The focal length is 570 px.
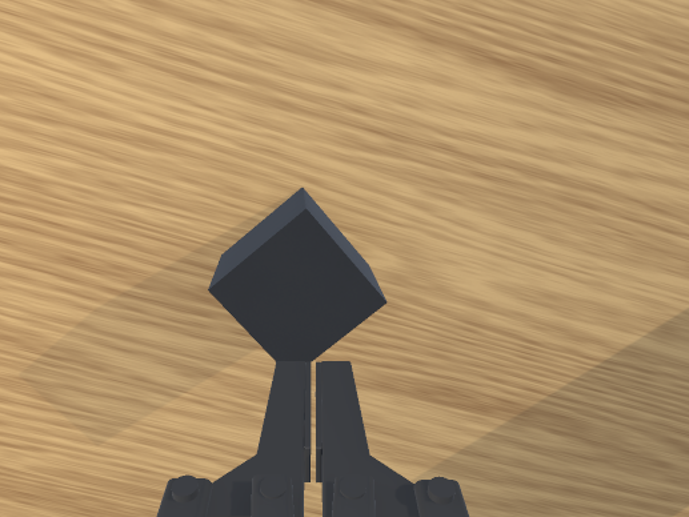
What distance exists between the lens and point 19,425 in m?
0.238

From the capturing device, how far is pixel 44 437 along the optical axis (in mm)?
241

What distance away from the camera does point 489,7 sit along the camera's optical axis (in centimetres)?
21.0

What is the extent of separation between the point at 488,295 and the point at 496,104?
77mm

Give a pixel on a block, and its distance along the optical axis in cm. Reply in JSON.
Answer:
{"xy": [296, 281], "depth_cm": 18.8}

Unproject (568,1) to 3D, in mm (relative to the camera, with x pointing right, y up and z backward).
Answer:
(81, 94, -213)

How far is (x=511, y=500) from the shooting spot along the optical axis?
27.3cm

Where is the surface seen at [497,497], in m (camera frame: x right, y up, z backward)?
(0.070, -0.110, -0.272)

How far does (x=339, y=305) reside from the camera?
19.2 cm

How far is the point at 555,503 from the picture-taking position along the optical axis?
0.276m

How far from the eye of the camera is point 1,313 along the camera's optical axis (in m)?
0.224

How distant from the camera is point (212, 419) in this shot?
0.246 m
